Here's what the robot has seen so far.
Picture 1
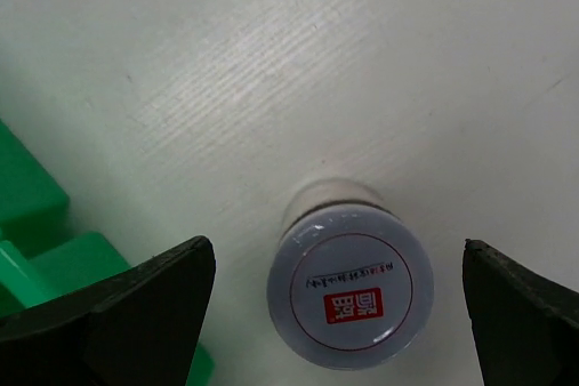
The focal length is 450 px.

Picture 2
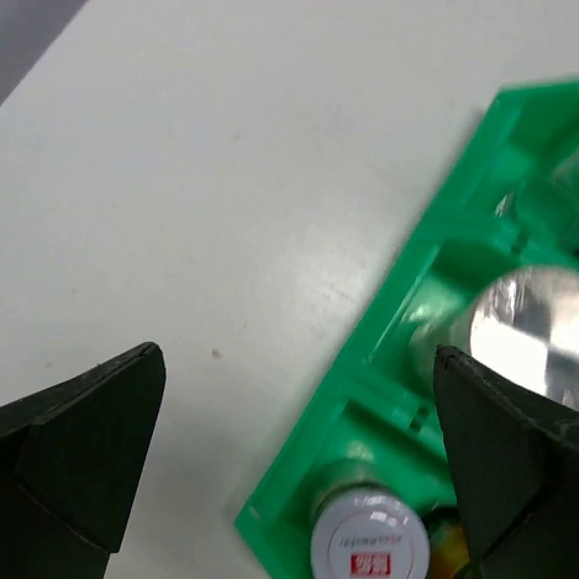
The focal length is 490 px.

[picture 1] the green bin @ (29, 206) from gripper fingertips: 151 millimetres
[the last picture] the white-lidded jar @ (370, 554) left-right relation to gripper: right
